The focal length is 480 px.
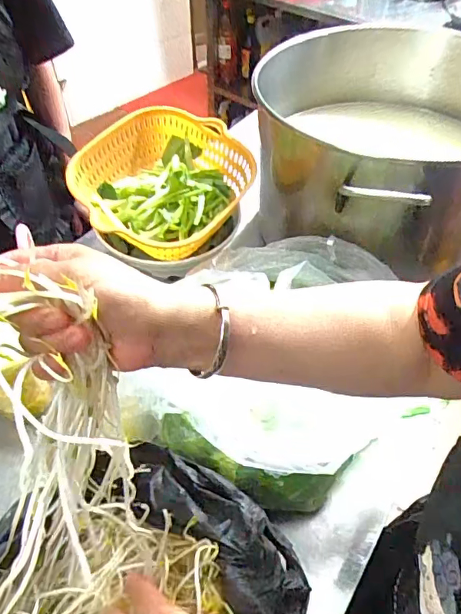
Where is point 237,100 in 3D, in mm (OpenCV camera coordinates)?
(31, -970, 2233)

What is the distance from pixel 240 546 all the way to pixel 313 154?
1.413ft

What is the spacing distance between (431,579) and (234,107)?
2.417 metres

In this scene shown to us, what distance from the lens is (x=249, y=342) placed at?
0.312m

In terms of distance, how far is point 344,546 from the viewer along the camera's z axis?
477 mm

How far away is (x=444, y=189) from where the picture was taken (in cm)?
53.8

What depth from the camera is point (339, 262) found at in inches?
23.41

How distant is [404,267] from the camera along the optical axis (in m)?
0.656

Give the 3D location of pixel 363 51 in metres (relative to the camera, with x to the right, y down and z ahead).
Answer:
(0.225, -0.432, 0.804)

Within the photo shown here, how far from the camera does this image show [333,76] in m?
0.824

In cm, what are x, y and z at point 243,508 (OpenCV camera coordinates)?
(1.1, 16.4, 38.7)

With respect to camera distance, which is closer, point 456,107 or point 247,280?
point 247,280

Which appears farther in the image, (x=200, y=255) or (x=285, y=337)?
(x=200, y=255)

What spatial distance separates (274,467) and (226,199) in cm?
40.8

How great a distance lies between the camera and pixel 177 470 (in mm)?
431

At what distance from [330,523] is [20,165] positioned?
2.338ft

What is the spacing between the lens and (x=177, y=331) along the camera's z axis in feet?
0.951

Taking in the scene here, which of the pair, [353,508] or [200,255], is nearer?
[353,508]

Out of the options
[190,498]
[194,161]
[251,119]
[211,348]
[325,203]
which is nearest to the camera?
[211,348]

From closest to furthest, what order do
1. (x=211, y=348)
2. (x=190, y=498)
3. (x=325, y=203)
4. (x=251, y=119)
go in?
1. (x=211, y=348)
2. (x=190, y=498)
3. (x=325, y=203)
4. (x=251, y=119)

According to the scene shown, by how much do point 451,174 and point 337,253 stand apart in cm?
15.3

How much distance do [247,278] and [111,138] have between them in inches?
13.60

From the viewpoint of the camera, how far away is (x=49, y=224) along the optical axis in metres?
0.883
